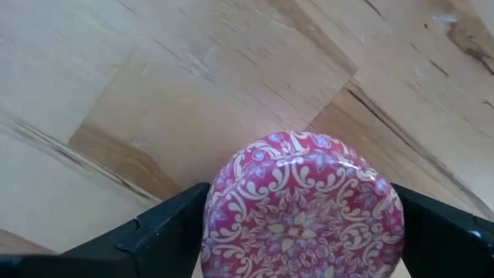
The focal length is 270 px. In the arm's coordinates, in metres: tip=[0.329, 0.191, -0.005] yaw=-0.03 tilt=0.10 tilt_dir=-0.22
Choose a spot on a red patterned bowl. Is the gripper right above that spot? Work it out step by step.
Red patterned bowl: pixel (304, 218)
Where the gripper would land: (301, 192)
Error right in the picture ≈ -0.006 m
Error up in the picture ≈ 0.011 m (measured in the arm's xy plane; from this camera angle, the point appears below the landing spot)
Picture right, in the arm's axes = (cos(yaw), sin(yaw)) = (cos(-0.03), sin(-0.03)) = (1.000, -0.030)
Picture up, in the arm's axes = (-sin(yaw), cos(yaw)) = (0.030, 1.000)
Move = error right * picture right + error up * picture up = -0.006 * (1.000, -0.030) + 0.011 * (0.030, 1.000) = (-0.006, 0.011) m
Goal = tip + move = (0.329, 0.191) + (-0.006, 0.011) = (0.323, 0.202) m
Distance to move = sqrt((-0.006)^2 + 0.011^2) = 0.013 m
Lined up (within 0.02 m)? 0.013 < 0.02, so yes
